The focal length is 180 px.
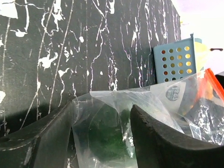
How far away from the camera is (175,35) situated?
621 mm

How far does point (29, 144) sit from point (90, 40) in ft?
0.509

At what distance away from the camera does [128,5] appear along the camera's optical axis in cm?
30.1

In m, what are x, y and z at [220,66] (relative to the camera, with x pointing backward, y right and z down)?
(-0.710, 0.417, -0.067)

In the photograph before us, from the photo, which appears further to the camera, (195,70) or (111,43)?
(195,70)

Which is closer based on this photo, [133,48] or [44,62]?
[44,62]

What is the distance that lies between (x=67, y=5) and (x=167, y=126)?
0.145 m

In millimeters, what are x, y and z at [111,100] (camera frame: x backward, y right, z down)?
(-169, -1, 15)

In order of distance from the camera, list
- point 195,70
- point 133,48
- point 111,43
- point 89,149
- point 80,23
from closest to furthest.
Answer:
1. point 89,149
2. point 80,23
3. point 111,43
4. point 133,48
5. point 195,70

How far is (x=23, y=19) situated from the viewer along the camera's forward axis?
0.131 m

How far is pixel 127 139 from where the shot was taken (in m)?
0.149

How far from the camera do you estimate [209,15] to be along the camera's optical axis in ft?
2.403

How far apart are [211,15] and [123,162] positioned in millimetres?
766

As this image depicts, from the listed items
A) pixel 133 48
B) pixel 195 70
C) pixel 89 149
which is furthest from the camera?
pixel 195 70

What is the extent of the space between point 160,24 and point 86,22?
1.050ft

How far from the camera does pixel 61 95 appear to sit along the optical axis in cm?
16.0

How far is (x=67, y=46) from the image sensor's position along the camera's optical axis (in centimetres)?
17.0

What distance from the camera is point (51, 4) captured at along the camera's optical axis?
15.6cm

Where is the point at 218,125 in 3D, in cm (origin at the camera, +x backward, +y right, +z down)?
(-24.6, 14.2, 5.6)

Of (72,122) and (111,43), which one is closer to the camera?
(72,122)

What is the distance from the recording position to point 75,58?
0.179 meters

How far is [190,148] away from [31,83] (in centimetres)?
11.5

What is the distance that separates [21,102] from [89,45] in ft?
0.331
